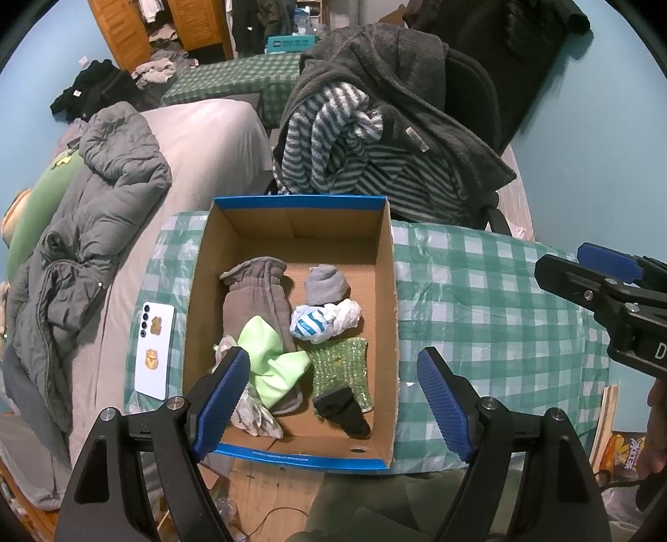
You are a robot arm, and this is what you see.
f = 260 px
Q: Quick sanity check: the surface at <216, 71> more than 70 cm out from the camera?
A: Yes
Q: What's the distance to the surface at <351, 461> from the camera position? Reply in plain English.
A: The photo places the surface at <351, 461> at a depth of 21.5 cm.
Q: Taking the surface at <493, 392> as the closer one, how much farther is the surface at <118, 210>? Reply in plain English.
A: Relative to the camera, the surface at <118, 210> is deeper than the surface at <493, 392> by 28.2 cm.
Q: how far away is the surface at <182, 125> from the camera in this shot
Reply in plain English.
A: The surface at <182, 125> appears at a camera distance of 89.0 cm.
